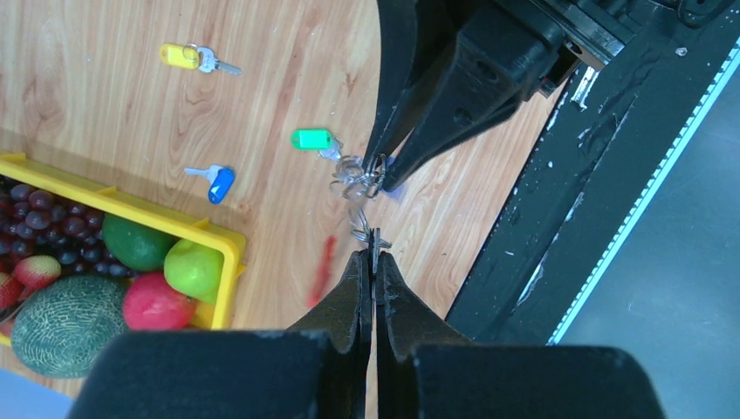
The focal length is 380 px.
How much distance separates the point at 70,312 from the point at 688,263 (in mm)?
674

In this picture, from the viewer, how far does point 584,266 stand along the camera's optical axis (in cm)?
41.4

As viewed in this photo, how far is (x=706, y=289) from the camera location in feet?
1.326

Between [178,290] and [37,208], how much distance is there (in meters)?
0.169

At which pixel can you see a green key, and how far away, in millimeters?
[311,138], 414 millimeters

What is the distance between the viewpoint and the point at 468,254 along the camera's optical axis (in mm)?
434

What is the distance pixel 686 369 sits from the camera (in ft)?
1.417

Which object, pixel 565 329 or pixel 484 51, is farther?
pixel 565 329

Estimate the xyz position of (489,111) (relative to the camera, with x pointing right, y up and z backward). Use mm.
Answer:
(39, 35, -130)

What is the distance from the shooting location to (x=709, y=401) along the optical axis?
1.439 ft

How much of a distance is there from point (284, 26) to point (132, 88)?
0.650 feet

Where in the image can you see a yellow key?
[182, 56]

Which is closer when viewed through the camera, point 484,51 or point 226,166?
point 484,51

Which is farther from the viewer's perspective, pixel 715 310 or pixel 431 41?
pixel 715 310

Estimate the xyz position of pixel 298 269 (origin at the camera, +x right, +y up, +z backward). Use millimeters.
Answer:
(-98, -70, -469)

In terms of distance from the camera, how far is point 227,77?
1.362ft

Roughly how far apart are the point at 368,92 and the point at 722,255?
0.411 metres

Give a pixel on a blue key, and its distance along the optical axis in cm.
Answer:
(219, 182), 44.1 cm

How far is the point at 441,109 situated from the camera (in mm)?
146

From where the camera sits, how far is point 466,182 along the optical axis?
1.354 feet

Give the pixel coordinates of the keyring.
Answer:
(353,179)
